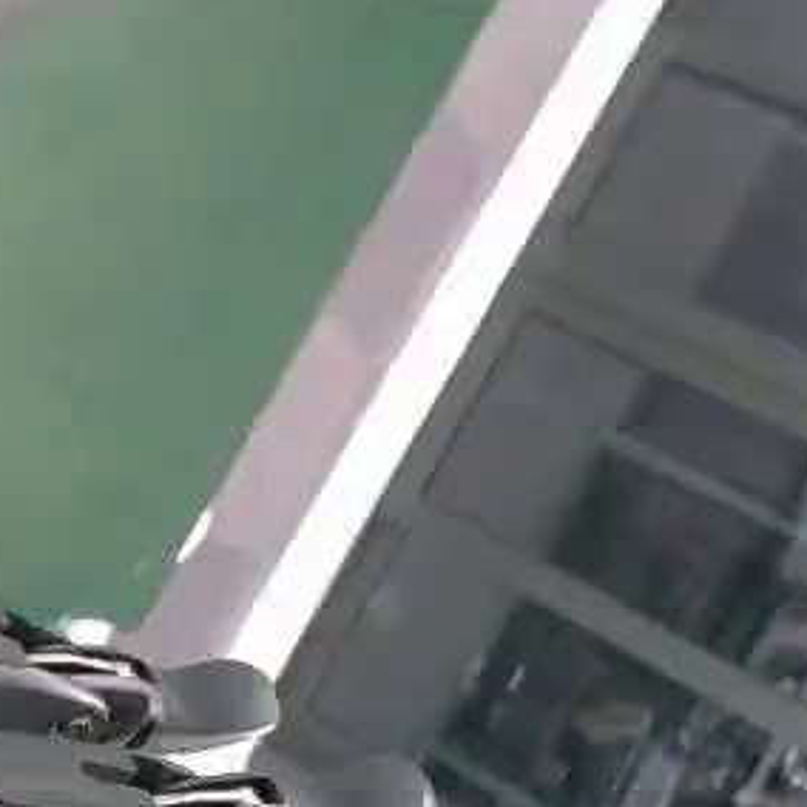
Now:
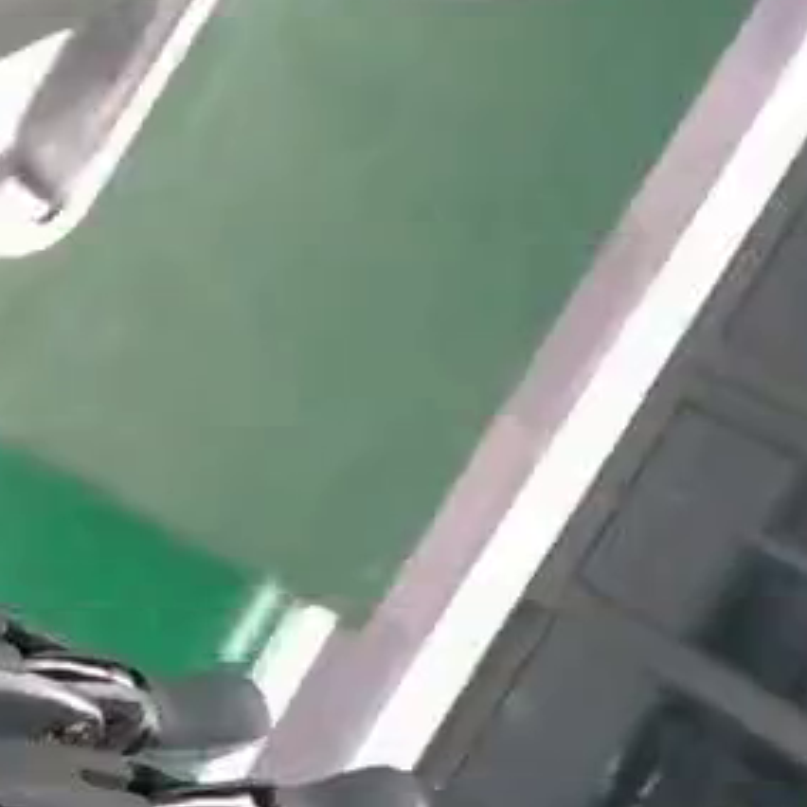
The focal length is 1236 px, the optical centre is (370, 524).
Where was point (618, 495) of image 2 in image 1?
[470, 405]
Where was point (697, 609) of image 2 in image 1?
[555, 506]
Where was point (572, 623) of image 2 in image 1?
[429, 534]
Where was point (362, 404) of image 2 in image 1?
[112, 412]
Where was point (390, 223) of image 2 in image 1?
[119, 227]
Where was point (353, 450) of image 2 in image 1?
[108, 458]
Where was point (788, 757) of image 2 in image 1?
[640, 656]
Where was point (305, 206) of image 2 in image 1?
[12, 223]
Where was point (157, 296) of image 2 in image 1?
out of view
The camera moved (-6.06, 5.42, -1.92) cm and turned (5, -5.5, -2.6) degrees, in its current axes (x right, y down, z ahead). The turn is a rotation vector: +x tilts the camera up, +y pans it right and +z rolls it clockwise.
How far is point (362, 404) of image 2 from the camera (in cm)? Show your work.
Same point in image 1: (112, 412)
Lens distortion: small
With the camera's turn undone = (112, 412) rotated by (-5, 5.5, 2.6) degrees = (237, 512)
Disparity in x = 237 - 362 = -125 px
Pixels from centre = 237 - 370 = -133 px
Depth = (focal length * move right - pixels from centre * move ahead) / disparity = (1236 * (-6.06) - (-133) * (-1.92)) / (-125) = (-7490.16 - 255.36) / (-125) = -7745.52 / (-125) = 62.0 cm
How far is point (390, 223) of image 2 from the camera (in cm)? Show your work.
Same point in image 1: (119, 227)
Lens distortion: small
With the camera's turn undone = (119, 227) rotated by (-5, 5.5, 2.6) degrees = (255, 334)
Disparity in x = 255 - 390 = -135 px
Pixels from centre = 255 - 370 = -115 px
Depth = (focal length * move right - pixels from centre * move ahead) / disparity = (1236 * (-6.06) - (-115) * (-1.92)) / (-135) = (-7490.16 - 220.8) / (-135) = -7710.96 / (-135) = 57.1 cm
